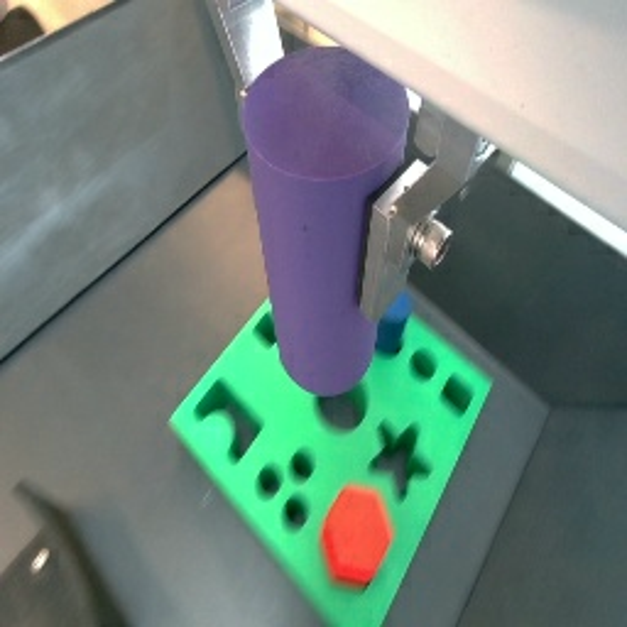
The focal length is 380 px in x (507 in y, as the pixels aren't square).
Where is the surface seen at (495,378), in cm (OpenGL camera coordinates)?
(22.2, -5.7, -44.4)

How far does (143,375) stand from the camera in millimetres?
440

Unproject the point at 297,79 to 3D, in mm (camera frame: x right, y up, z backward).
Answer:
(-3, 58, -126)

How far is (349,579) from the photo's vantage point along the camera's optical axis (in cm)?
29.1

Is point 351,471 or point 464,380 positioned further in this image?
point 464,380

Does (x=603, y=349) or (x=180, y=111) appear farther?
(x=180, y=111)

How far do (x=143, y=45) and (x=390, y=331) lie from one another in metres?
0.445

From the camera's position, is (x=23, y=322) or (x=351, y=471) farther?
(x=23, y=322)

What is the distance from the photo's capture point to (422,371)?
421 millimetres

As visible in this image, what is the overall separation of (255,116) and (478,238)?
0.344 metres

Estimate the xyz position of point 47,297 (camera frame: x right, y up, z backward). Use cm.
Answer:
(-31.7, 1.5, -46.4)

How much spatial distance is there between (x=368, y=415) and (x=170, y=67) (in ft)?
1.482

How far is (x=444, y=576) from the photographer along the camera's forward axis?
35.7cm

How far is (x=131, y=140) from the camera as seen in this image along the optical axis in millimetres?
512

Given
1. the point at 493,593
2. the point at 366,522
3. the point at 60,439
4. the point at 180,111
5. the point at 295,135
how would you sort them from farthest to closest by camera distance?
1. the point at 180,111
2. the point at 60,439
3. the point at 493,593
4. the point at 366,522
5. the point at 295,135

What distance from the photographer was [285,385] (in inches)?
15.05

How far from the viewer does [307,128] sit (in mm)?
117

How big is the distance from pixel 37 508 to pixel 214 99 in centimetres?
45.1

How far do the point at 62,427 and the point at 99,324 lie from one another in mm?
100

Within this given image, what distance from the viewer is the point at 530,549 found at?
1.117 ft

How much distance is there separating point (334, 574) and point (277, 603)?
0.263 ft

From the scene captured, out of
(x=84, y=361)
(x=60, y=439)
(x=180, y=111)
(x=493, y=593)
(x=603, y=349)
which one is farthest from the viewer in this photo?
(x=180, y=111)

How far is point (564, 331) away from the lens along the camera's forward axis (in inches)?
14.88
